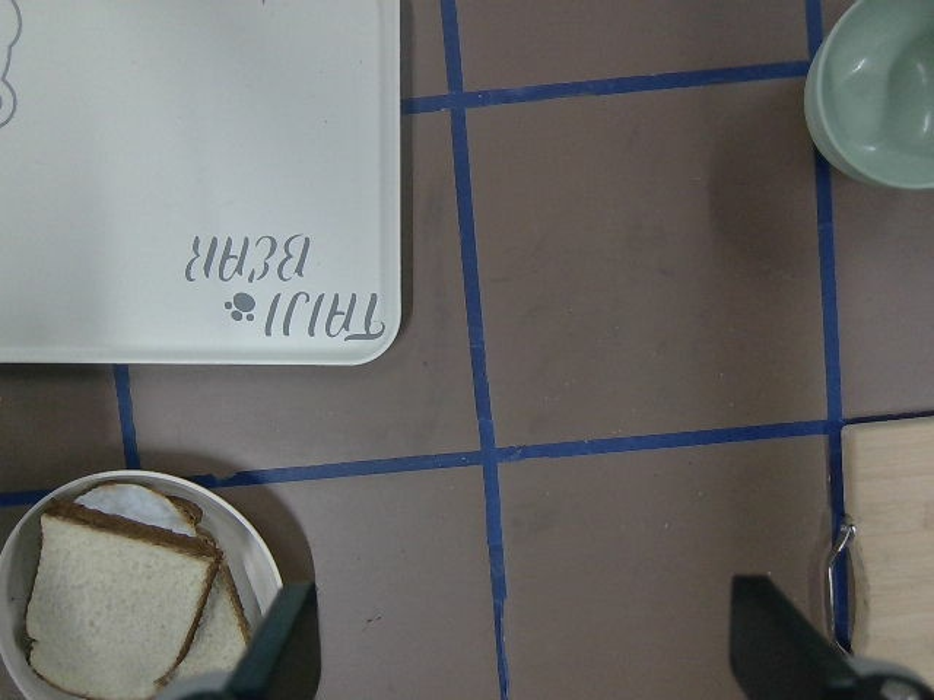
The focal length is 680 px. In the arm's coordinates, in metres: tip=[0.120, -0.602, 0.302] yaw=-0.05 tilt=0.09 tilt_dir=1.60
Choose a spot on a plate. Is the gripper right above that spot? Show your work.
Plate: pixel (254, 572)
Where the gripper would land: (492, 423)
Gap right in the picture ≈ -0.169 m
Gap up in the picture ≈ -0.102 m
Picture right, in the arm's axes = (cos(yaw), sin(yaw)) = (cos(-0.05), sin(-0.05)) = (0.999, -0.050)
Picture up, in the arm's axes = (-sin(yaw), cos(yaw)) = (0.050, 0.999)
Move = gap right · picture right + gap up · picture up = -0.169 · (0.999, -0.050) + (-0.102) · (0.050, 0.999) = (-0.174, -0.093) m
New position = tip + move = (0.120, -0.602) + (-0.174, -0.093) = (-0.054, -0.695) m
Distance to move = √((-0.174)² + (-0.093)²) = 0.197 m
Lined up (within 0.02 m)? 0.197 ≥ 0.02, so no
